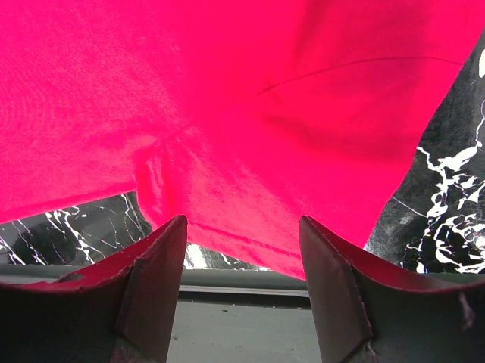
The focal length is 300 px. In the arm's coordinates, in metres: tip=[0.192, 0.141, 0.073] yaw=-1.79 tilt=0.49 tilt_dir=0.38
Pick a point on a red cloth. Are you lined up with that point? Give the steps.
Red cloth: at (250, 115)
Spot straight below the gripper: (269, 172)
Offset right in the image ≈ -0.013 m
Offset up in the image ≈ 0.039 m
Image right, in the arm's axes = (cos(yaw), sin(yaw)) = (cos(-1.79), sin(-1.79)) = (-0.217, -0.976)
Image up, in the arm's axes = (-sin(yaw), cos(yaw)) = (0.976, -0.217)
Move = offset right × image right + offset up × image up = -0.013 × (-0.217, -0.976) + 0.039 × (0.976, -0.217) = (0.041, 0.004) m
Target = tip + move = (0.192, 0.141) + (0.041, 0.004) = (0.233, 0.145) m
Length of the move = √(0.041² + 0.004²) = 0.041 m
Lined up (within 0.02 m)? 0.041 ≥ 0.02, so no
